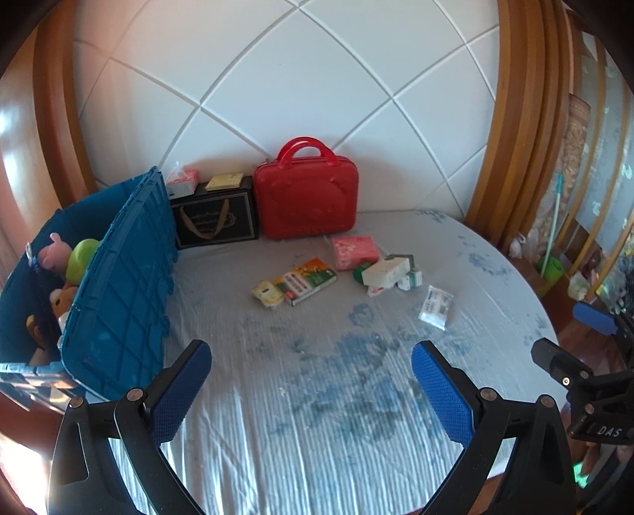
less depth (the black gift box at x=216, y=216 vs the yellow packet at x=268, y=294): The yellow packet
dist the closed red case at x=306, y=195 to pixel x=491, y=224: 89 cm
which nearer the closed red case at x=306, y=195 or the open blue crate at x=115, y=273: The open blue crate
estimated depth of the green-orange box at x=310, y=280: 61 cm
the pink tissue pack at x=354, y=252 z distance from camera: 64 cm
